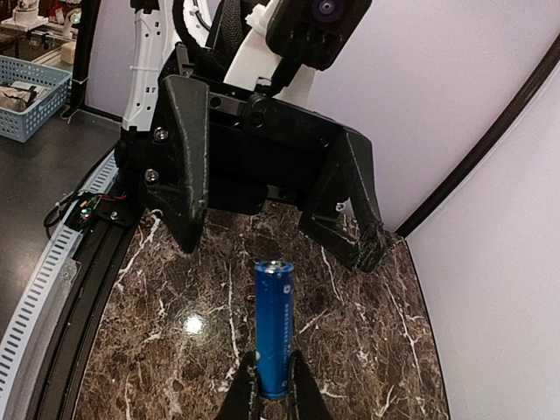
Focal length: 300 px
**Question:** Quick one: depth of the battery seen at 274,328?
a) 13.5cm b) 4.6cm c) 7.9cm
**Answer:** c

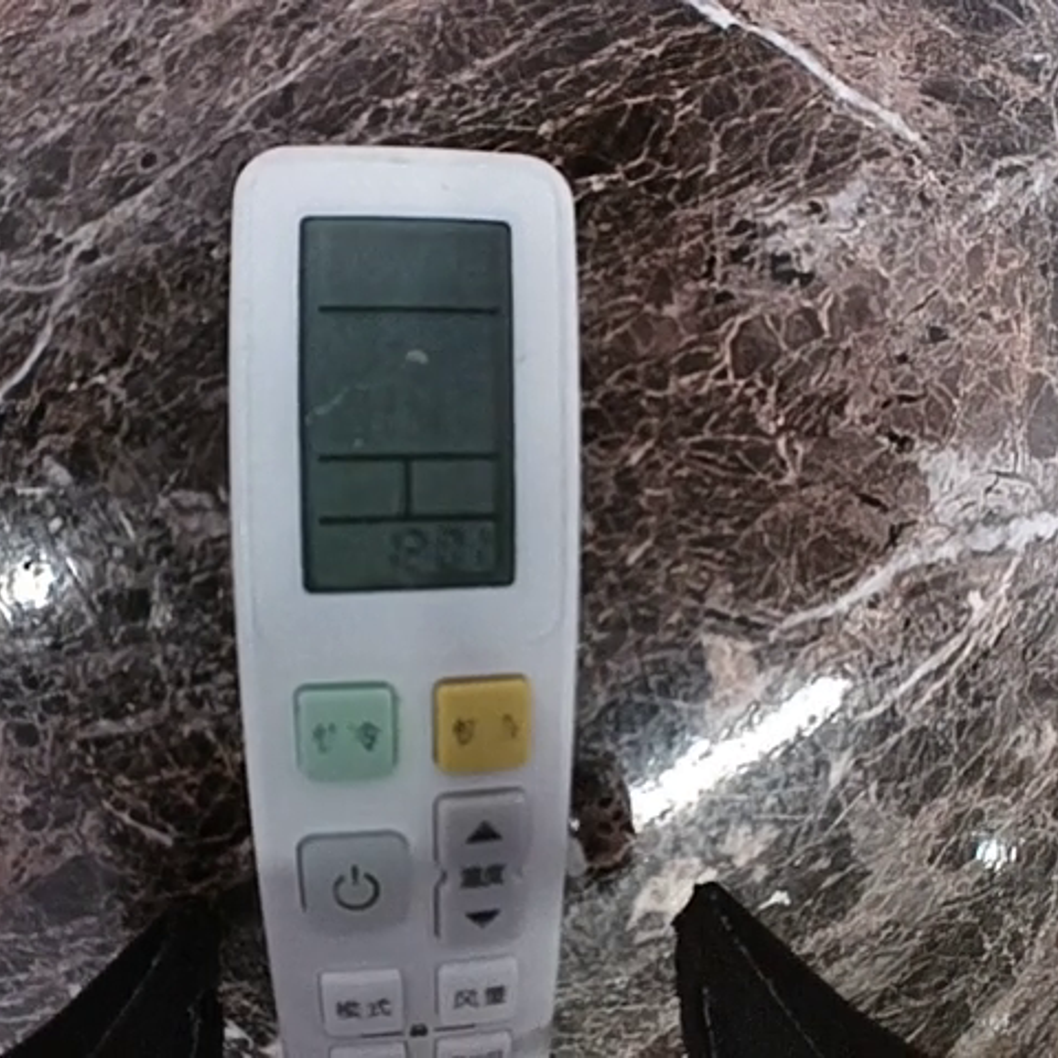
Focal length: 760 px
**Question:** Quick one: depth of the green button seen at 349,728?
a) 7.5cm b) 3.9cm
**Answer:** a

